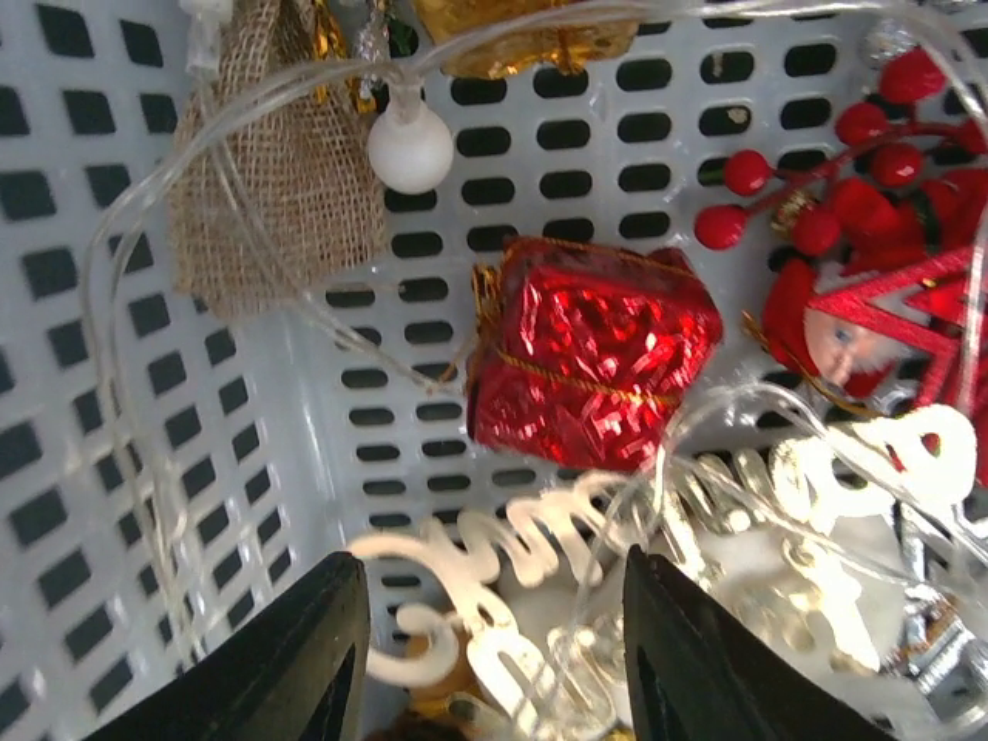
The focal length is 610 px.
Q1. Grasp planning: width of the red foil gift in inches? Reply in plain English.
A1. 1.5 inches or so.

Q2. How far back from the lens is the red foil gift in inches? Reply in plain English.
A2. Close to 3.8 inches.

